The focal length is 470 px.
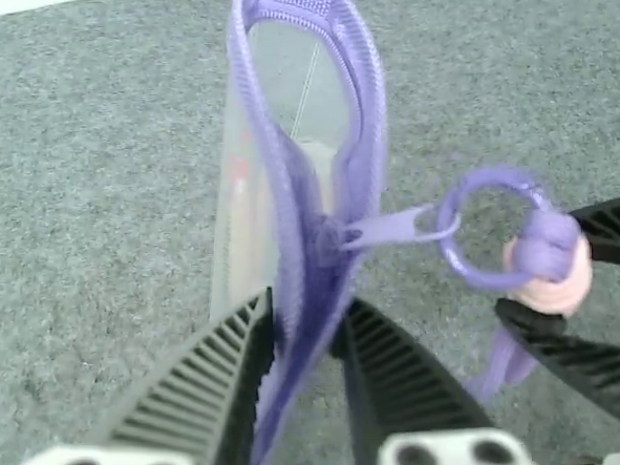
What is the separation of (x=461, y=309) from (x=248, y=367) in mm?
261

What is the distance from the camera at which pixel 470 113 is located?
1.388 ft

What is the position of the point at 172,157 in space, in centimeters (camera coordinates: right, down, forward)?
(-10.4, -5.7, 36.0)

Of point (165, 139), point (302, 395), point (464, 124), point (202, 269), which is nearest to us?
point (302, 395)

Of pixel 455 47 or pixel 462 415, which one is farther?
pixel 455 47

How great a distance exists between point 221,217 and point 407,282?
14.1 centimetres

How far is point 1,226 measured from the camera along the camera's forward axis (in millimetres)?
317

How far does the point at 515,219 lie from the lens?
0.376 meters

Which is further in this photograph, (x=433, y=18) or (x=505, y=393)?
(x=433, y=18)

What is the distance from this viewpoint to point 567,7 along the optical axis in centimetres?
51.5

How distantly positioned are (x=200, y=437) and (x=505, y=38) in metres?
0.508

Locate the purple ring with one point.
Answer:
(491, 231)

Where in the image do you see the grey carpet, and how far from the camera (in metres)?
(83, 184), 0.340 metres

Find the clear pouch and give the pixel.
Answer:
[238,199]

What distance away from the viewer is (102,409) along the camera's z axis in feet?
0.902

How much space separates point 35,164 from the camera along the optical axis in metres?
0.342

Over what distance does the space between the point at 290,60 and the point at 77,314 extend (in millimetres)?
267

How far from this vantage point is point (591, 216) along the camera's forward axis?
0.393 feet

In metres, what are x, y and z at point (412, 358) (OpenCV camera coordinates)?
(0.022, 0.026, 0.100)

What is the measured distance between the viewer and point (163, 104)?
1.256ft
